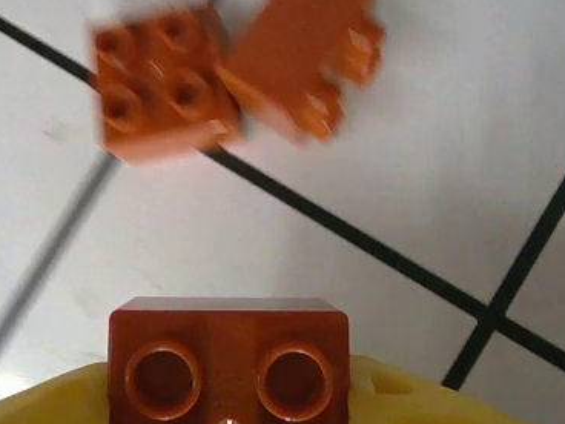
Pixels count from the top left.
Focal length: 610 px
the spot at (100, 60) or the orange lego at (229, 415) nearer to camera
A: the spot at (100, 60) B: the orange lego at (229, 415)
B

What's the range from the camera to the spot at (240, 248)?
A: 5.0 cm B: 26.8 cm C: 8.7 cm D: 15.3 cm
D

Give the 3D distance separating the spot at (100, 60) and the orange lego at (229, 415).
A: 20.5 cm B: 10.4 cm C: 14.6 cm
B

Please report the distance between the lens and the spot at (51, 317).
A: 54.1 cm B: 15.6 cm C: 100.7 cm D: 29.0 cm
B

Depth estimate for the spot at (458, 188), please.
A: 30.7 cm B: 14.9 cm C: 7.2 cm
B

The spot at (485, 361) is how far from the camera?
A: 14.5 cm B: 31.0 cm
A

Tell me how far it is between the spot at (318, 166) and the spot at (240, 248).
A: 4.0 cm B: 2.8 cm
B

